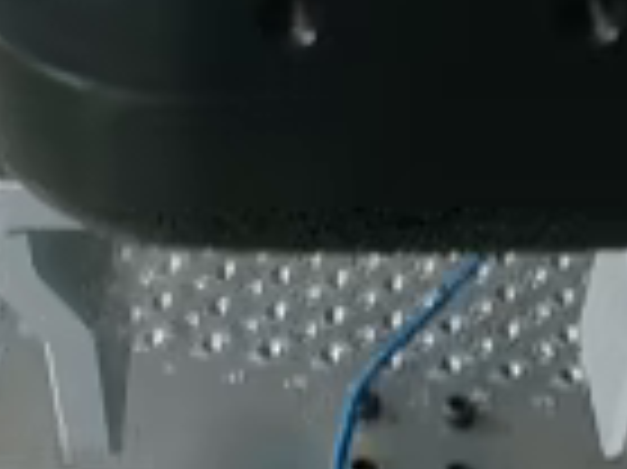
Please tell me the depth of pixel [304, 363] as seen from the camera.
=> around 450 mm
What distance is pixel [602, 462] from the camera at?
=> around 420 mm
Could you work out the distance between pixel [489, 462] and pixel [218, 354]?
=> around 97 mm
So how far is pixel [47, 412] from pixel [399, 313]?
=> around 127 mm
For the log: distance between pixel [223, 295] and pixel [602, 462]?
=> around 141 mm
